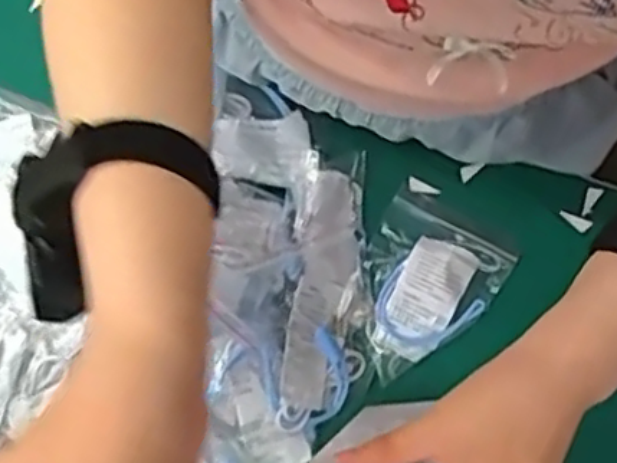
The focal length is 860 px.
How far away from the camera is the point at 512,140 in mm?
503

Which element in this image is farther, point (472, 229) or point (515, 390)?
point (472, 229)

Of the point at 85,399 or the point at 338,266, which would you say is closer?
the point at 85,399

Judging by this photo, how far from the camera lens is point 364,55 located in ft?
1.32

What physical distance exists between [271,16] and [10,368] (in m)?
0.27

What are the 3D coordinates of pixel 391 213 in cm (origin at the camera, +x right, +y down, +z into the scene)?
(5.5, -1.2, 56.2)

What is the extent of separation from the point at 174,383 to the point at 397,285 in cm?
29.5

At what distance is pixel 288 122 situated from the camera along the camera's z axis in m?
0.57

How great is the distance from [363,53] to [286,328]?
192 mm

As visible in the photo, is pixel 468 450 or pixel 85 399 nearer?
pixel 85 399

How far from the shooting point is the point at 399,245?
55.7 centimetres

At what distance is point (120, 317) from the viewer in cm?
27.4

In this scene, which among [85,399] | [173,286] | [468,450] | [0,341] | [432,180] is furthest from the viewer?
[432,180]

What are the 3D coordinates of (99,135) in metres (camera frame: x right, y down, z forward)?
(-0.078, -0.036, 0.322)

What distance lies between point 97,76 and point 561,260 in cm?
33.3

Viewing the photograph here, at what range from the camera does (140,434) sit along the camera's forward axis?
249 mm

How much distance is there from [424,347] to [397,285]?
4.2 cm

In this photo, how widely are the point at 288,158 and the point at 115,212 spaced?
0.26m

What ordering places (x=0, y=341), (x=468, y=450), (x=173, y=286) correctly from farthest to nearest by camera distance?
(x=0, y=341) > (x=468, y=450) > (x=173, y=286)

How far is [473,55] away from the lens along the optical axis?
1.246ft

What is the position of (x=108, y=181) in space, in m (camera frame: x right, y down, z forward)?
(-0.072, -0.018, 0.310)

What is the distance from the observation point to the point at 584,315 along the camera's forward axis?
1.258ft

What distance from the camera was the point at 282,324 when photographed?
52.6 cm
